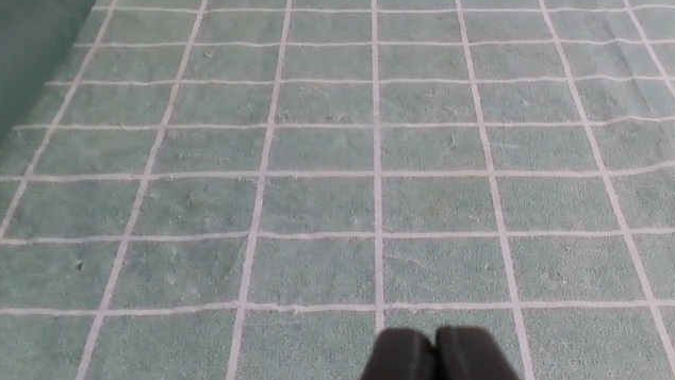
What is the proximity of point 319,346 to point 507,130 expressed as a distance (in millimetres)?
156

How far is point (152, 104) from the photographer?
45.5cm

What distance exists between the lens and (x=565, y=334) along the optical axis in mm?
327

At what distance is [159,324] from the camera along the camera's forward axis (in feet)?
1.112

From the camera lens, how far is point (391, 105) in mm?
452

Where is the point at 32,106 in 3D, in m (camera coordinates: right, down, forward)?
(-0.140, -0.039, 0.455)

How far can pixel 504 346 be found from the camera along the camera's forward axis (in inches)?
12.78

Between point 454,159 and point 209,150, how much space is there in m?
0.107

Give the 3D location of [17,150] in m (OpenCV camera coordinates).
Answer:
(-0.137, -0.017, 0.427)

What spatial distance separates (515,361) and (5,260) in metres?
0.190

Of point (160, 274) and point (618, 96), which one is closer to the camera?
point (160, 274)

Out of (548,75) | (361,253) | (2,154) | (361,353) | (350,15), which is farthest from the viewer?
(350,15)

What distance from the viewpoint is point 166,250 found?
1.216 feet

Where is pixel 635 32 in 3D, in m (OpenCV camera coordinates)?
(0.160, -0.085, 0.508)

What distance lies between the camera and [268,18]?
528 mm

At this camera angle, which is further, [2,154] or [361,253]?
[2,154]

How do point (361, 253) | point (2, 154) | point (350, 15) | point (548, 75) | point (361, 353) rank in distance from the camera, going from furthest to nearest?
point (350, 15), point (548, 75), point (2, 154), point (361, 253), point (361, 353)

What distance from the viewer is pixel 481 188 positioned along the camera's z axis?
39.7 centimetres

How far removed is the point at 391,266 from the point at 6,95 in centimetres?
18.1

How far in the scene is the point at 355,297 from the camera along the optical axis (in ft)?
1.139

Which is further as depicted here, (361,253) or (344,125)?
(344,125)

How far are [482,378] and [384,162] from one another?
0.316 metres

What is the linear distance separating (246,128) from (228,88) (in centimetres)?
3.6
